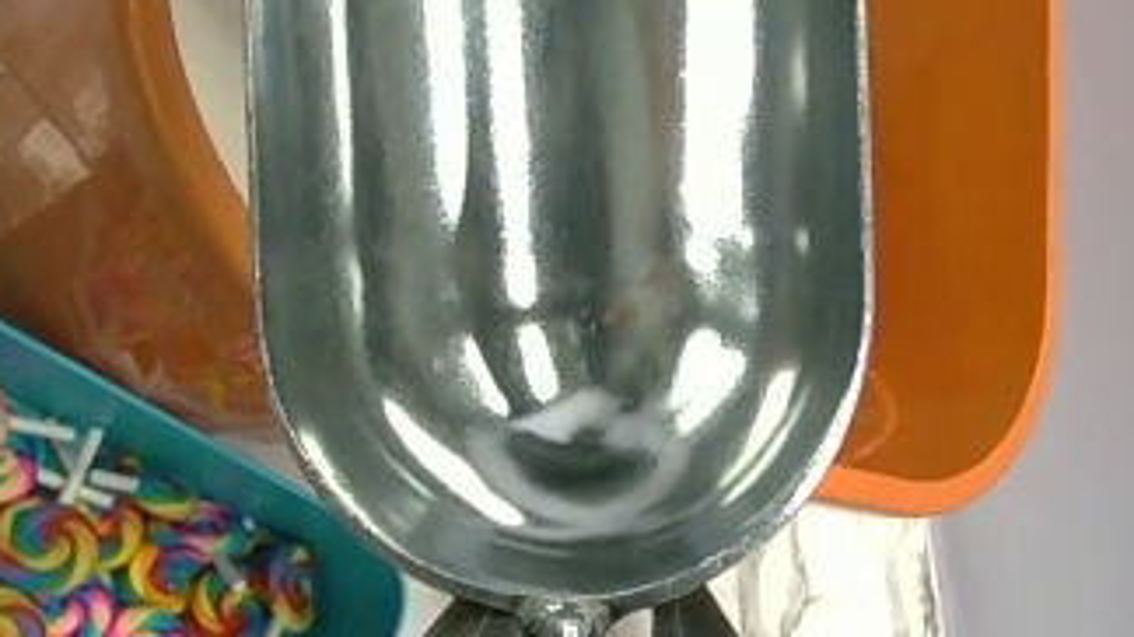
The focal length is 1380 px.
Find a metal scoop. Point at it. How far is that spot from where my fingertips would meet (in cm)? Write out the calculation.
Where the fingertips would meet: at (586, 602), depth ≈ 14.9 cm
Metal scoop: at (558, 78), depth ≈ 14.2 cm
Ahead = object depth - fingertip depth = 14.2 - 14.9 = -0.7 cm
Right of the fingertips ≈ -0.3 cm
Down from the fingertips ≈ -5.5 cm
Total distance = √(ahead² + right² + down²) = √((-0.7)² + (-0.3)² + (-5.5)²) = 5.6 cm
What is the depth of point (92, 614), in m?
0.347
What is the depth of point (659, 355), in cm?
13.8
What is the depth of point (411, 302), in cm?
13.8
